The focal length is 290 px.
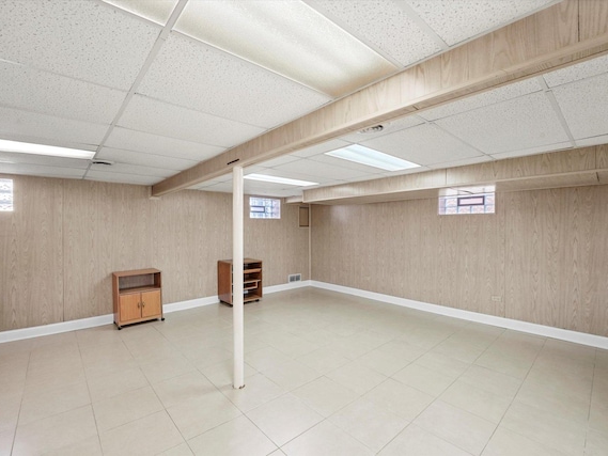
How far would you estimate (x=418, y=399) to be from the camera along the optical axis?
108 inches

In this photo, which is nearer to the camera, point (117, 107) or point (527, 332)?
point (117, 107)

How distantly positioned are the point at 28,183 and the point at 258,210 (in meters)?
4.08

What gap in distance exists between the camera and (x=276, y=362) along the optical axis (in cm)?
349

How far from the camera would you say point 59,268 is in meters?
4.42

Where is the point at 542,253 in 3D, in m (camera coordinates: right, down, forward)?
(3.63, 0.39, 4.41)

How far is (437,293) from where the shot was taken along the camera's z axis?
555cm

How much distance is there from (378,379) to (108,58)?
3482 mm

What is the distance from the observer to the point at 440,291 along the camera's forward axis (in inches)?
217

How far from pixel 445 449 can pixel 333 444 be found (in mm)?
822

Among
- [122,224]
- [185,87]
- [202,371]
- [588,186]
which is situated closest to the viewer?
[185,87]

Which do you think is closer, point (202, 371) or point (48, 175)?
point (202, 371)

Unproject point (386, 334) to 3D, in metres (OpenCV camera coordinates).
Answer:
(1.27, 1.65, 4.43)

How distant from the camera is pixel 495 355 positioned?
3.74m

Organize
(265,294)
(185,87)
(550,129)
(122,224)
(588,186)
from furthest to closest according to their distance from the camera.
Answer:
1. (265,294)
2. (122,224)
3. (588,186)
4. (550,129)
5. (185,87)

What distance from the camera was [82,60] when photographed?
4.35ft

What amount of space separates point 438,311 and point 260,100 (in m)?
5.26

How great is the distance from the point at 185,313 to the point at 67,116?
423 centimetres

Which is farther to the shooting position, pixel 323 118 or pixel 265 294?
pixel 265 294

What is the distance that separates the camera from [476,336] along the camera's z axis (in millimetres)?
4352

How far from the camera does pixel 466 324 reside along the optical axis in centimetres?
492

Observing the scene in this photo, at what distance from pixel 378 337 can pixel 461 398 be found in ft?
5.15

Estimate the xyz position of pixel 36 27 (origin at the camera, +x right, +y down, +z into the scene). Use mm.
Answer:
(-1033, -776, 1091)
